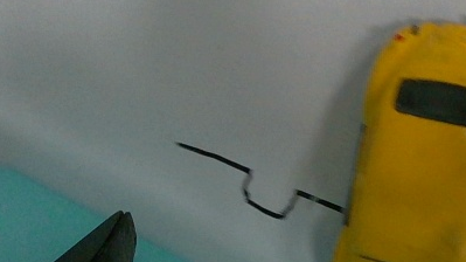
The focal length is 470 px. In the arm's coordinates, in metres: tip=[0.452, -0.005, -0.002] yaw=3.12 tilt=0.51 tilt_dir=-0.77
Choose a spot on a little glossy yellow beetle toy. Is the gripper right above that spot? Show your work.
Little glossy yellow beetle toy: at (445, 95)
Spot straight below the gripper: (355, 165)
Offset right in the image ≈ 0.025 m
Offset up in the image ≈ 0.023 m
Image right, in the arm's axes = (cos(yaw), sin(yaw)) = (cos(3.12), sin(3.12)) = (-1.000, 0.022)
Image up, in the arm's axes = (-sin(yaw), cos(yaw)) = (-0.022, -1.000)
Move = offset right * image right + offset up * image up = 0.025 * (-1.000, 0.022) + 0.023 * (-0.022, -1.000) = (-0.026, -0.022) m
New position = tip + move = (0.452, -0.005) + (-0.026, -0.022) = (0.426, -0.027) m
Distance to move = sqrt((-0.026)^2 + (-0.022)^2) = 0.034 m
Lined up (within 0.02 m)? 0.034 >= 0.02, so no
